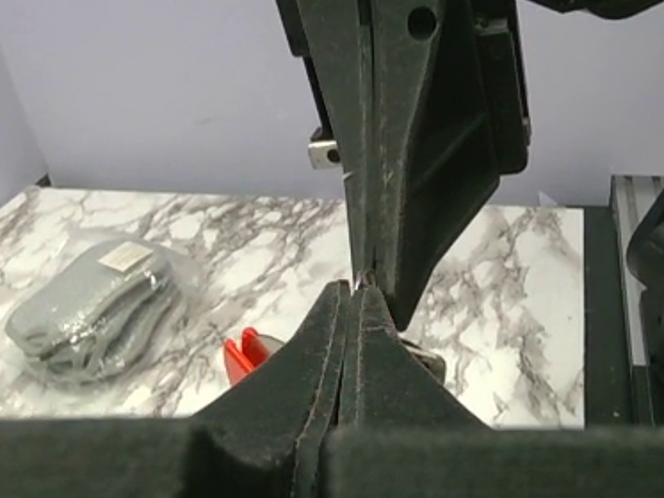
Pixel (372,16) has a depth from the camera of 193mm.
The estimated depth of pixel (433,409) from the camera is 82mm.
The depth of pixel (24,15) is 857mm.
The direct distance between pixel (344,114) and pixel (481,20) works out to 60mm.
